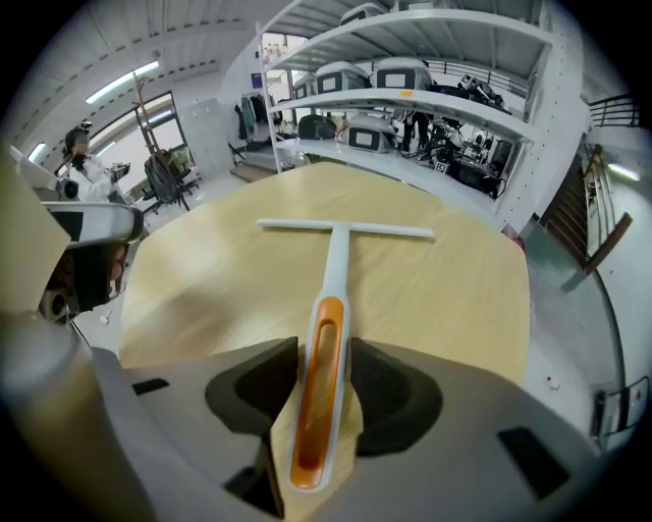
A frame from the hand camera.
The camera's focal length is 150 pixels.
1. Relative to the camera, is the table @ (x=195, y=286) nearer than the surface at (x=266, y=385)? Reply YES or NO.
NO.
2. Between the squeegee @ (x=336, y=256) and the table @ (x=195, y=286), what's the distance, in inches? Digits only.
6.6
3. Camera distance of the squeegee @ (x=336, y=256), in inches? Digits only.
5.6
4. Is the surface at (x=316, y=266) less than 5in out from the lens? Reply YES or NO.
NO.
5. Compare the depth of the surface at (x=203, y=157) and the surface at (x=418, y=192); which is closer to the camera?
surface at (x=418, y=192)
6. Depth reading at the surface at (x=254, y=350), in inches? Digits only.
2.8
